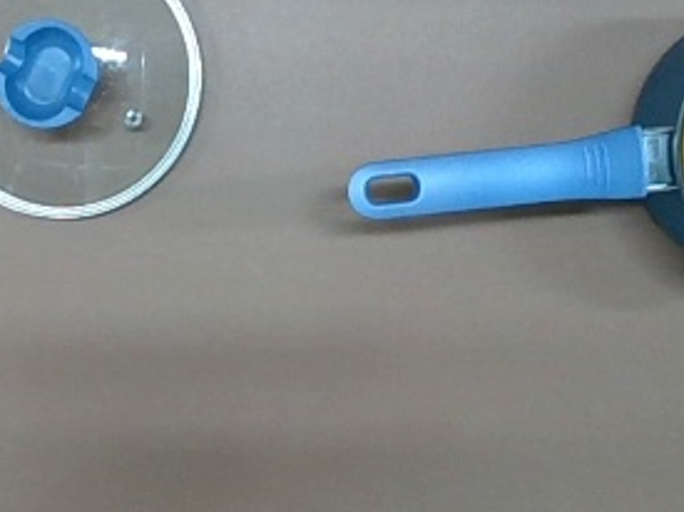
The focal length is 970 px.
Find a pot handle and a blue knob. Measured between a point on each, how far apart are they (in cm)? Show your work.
Pot handle: at (605, 165), depth ≈ 49.9 cm
Blue knob: at (48, 73), depth ≈ 54.1 cm
Offset in the image plane ≈ 30.1 cm
Depth offset = 54.1 - 49.9 = 4.2 cm
Straight-line distance = sqrt(offset in the image plane^2 + depth offset^2) = sqrt(30.1^2 + 4.2^2) = 30.4 cm
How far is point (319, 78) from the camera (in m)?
0.586
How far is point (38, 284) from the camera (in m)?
0.603
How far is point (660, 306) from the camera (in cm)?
58.8
